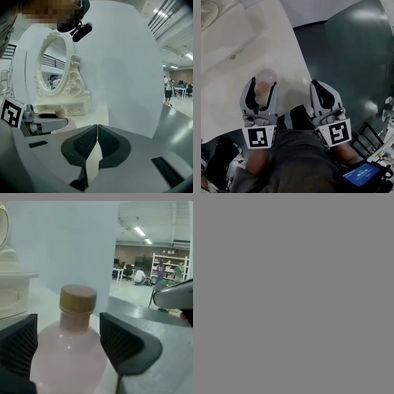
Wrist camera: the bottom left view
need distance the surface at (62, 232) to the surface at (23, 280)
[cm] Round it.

That's roughly 29 centimeters.

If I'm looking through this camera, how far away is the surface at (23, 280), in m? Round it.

Looks like 0.18 meters.

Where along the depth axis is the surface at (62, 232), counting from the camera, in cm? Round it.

Somewhere near 35 centimeters.

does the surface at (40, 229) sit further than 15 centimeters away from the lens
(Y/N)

Y

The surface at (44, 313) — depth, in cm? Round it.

Approximately 23 centimeters.

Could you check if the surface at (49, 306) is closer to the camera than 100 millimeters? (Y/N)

N

